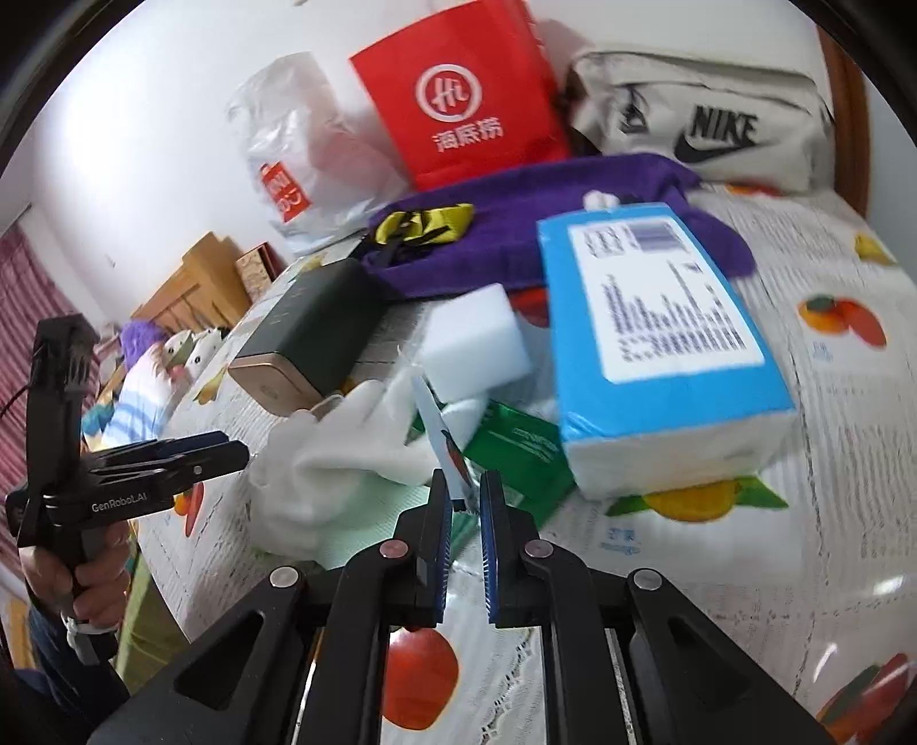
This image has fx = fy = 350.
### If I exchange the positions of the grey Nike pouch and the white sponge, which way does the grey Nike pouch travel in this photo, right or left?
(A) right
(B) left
B

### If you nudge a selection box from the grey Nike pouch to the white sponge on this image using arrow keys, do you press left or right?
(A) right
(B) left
B

